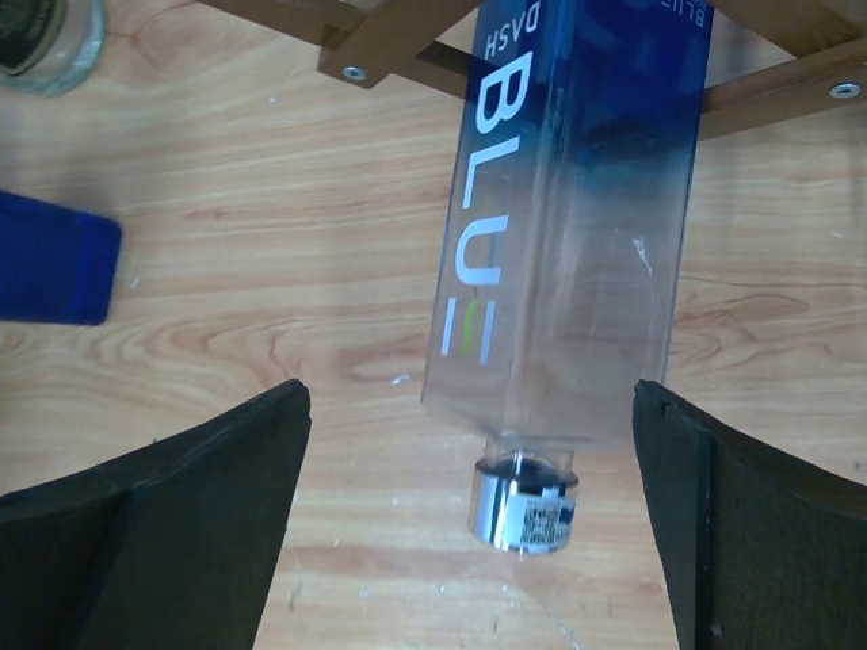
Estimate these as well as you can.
To centre the blue bottle at 22,253 in the photo, should the blue bottle at 22,253 be slid right or left, as seen from the camera?
Right
Cutting the print down the middle and keeping only the right piece, would you still have most of the blue bottle at 22,253?
No
To keep clear of the wine bottle at 22,41, which way should the gripper head, right or left, from the camera's view?
Right
